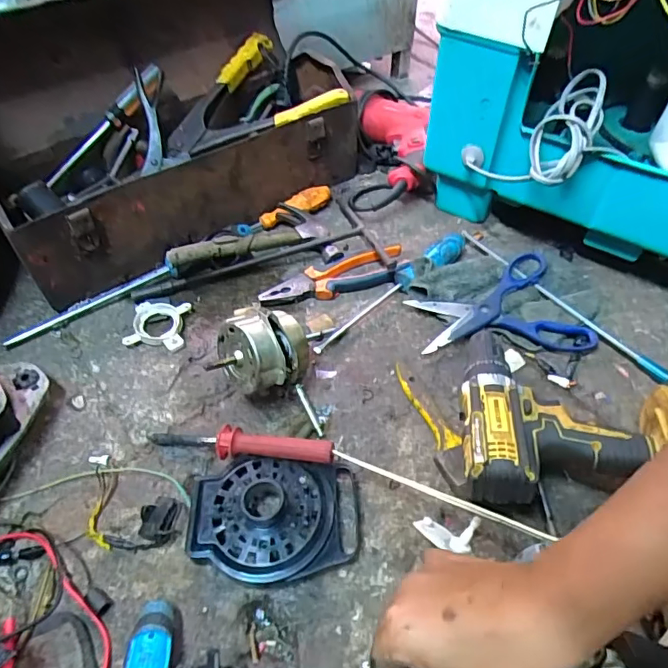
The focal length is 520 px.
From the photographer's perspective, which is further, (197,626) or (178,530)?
(178,530)

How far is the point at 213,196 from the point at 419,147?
29.5cm

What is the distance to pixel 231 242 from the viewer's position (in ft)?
1.978

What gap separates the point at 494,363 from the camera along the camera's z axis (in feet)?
1.666

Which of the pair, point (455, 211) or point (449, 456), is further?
point (455, 211)

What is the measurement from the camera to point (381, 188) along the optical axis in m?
0.754

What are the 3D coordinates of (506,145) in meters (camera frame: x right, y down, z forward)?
(0.197, -0.216, 0.592)

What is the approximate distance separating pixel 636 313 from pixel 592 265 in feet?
0.288

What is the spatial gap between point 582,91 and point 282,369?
0.433m

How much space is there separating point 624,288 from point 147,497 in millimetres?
595

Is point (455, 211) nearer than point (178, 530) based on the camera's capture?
No

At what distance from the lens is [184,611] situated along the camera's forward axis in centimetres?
41.6

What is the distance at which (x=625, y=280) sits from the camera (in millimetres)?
654

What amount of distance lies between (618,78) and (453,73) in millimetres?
293

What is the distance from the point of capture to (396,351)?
1.893 ft

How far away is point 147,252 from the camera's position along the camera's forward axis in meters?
0.629

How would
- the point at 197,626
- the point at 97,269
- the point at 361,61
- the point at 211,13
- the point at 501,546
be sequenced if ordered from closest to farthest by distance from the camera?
1. the point at 197,626
2. the point at 501,546
3. the point at 97,269
4. the point at 211,13
5. the point at 361,61

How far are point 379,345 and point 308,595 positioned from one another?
0.264 meters

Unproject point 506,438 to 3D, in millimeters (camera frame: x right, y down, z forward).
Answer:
(144, 87, 432)

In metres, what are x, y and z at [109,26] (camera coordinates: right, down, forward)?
(-0.263, -0.360, 0.606)

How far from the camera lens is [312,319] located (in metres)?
0.597

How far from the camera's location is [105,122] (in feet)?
2.058

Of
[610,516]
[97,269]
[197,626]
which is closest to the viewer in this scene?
[610,516]
